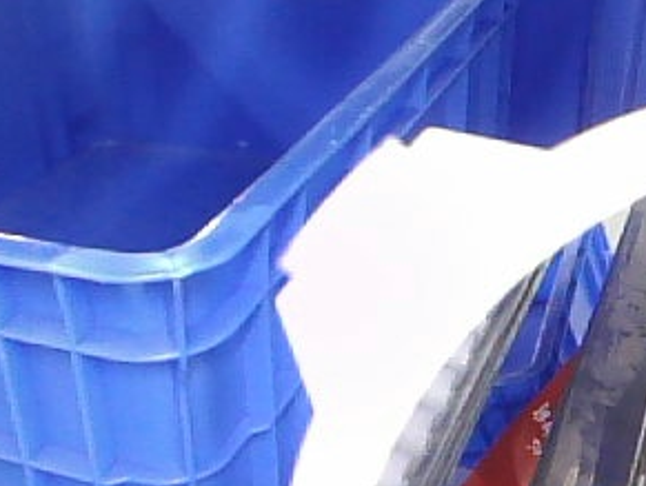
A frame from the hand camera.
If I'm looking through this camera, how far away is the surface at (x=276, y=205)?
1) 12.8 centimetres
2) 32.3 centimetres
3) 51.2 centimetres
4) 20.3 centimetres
2) 32.3 centimetres
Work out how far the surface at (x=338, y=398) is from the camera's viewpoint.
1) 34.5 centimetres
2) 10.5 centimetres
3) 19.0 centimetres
2) 10.5 centimetres
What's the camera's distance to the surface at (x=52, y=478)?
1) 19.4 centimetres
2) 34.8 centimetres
2) 34.8 centimetres
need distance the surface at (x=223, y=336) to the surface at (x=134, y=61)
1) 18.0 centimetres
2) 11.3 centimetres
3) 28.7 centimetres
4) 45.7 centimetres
4) 45.7 centimetres
